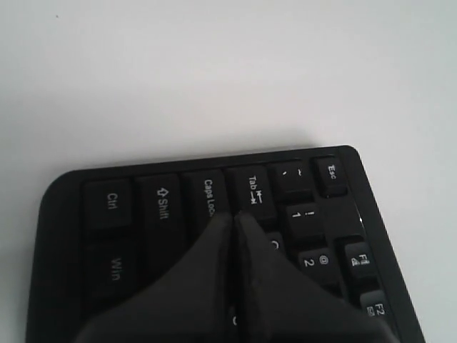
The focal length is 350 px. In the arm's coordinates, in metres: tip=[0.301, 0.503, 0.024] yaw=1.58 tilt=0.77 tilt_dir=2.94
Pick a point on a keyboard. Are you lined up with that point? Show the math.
Keyboard: pixel (116, 225)
Where the gripper would land if lowered straight down: (214, 265)
Gap right in the picture ≈ -0.040 m
Gap up in the picture ≈ 0.011 m
Picture right, in the arm's axes = (cos(yaw), sin(yaw)) = (cos(1.58), sin(1.58)) = (-0.009, 1.000)
Picture up, in the arm's axes = (-sin(yaw), cos(yaw)) = (-1.000, -0.009)
Move = gap right × picture right + gap up × picture up = -0.040 × (-0.009, 1.000) + 0.011 × (-1.000, -0.009) = (-0.011, -0.040) m
Goal = tip + move = (0.301, 0.503) + (-0.011, -0.040) = (0.290, 0.463) m
Distance to move = √((-0.011)² + (-0.040)²) = 0.041 m
Lined up (within 0.02 m)? 0.041 ≥ 0.02, so no
